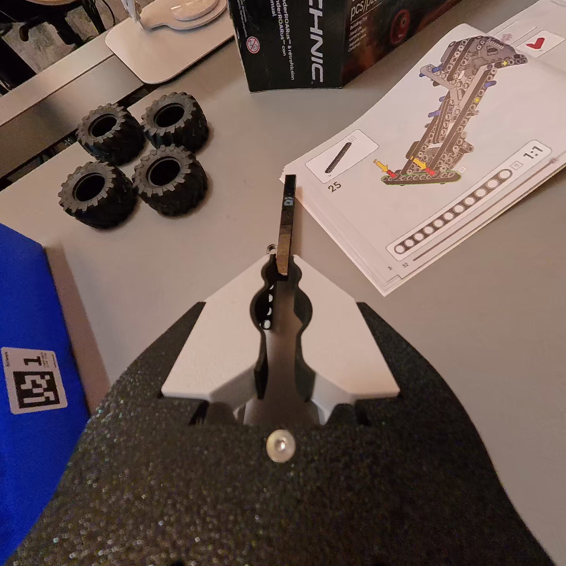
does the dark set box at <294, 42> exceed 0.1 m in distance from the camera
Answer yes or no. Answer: yes
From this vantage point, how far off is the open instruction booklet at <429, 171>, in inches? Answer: Close to 6.7 in.
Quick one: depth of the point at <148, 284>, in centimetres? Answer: 18.6 cm or so.
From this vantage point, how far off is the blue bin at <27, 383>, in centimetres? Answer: The blue bin at <27, 383> sits about 13.4 cm away.
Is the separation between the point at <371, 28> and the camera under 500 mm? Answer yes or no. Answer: yes
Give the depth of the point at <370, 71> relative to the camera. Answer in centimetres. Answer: Close to 22.0 cm.
